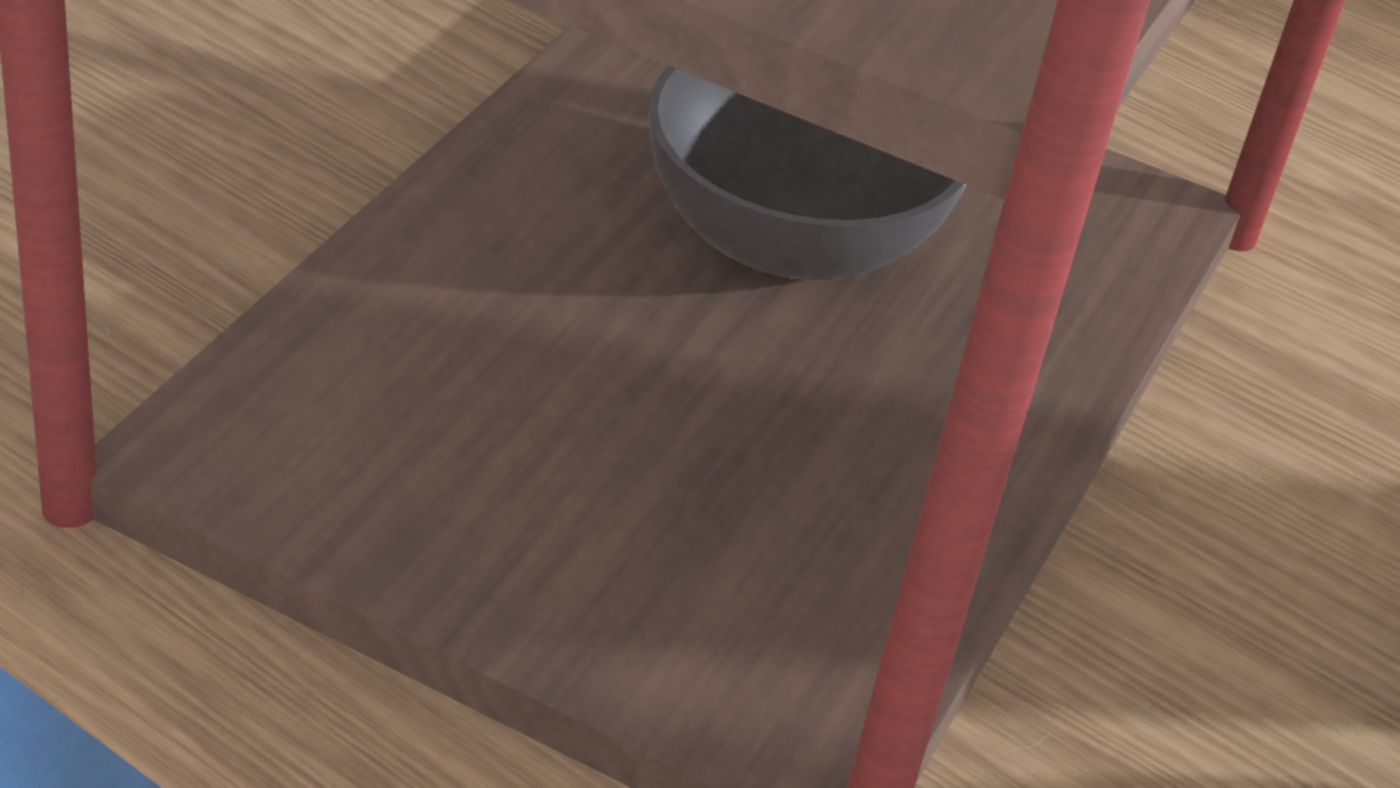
<question>camera to point x=619, y=111 distance pls
[A] 9 inches
[B] 17 inches
[C] 5 inches
[D] 32 inches</question>
<answer>D</answer>
<question>Find the depth of point x=457, y=217.
[A] 52 inches
[B] 30 inches
[C] 91 inches
[D] 17 inches</question>
<answer>B</answer>
<question>which is deeper point x=227, y=558 or point x=240, y=179
[A] point x=227, y=558
[B] point x=240, y=179</question>
<answer>B</answer>
<question>How far does the camera sit from point x=695, y=648?
[A] 104 inches
[B] 51 inches
[C] 25 inches</question>
<answer>C</answer>
<question>Quick one: depth of point x=873, y=383?
[A] 28 inches
[B] 244 inches
[C] 58 inches
[D] 119 inches</question>
<answer>A</answer>
<question>What's the camera's distance to point x=86, y=219?
[A] 43 inches
[B] 30 inches</question>
<answer>B</answer>
<question>How much is the distance from point x=240, y=179 to point x=86, y=219?
[A] 17 inches
[B] 9 inches
[C] 4 inches
[D] 2 inches</question>
<answer>D</answer>
